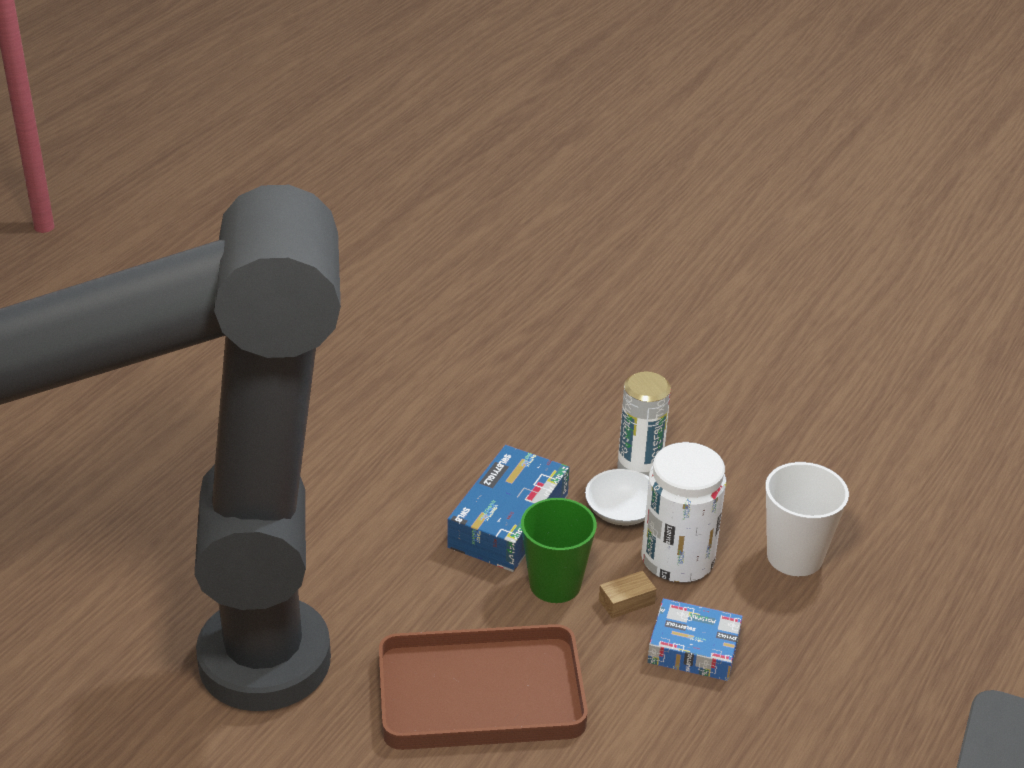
Figure out whether the tray near 481,687 or the spot at pixel 176,338 is nearer the camera. spot at pixel 176,338
The jar near 683,512 and the spot at pixel 77,187: which is further from the camera? spot at pixel 77,187
depth from camera for the spot at pixel 554,437
Report lengths in meters. Just the number. 2.00
Less than 0.9m from the camera: is that where the cup near 798,533 is? Return a boolean. false
